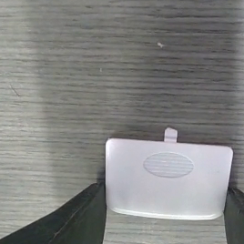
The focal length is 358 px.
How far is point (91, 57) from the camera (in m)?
0.12
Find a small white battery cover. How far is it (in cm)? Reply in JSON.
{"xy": [168, 177], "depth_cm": 14.0}
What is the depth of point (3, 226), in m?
0.16
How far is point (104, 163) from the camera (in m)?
0.14
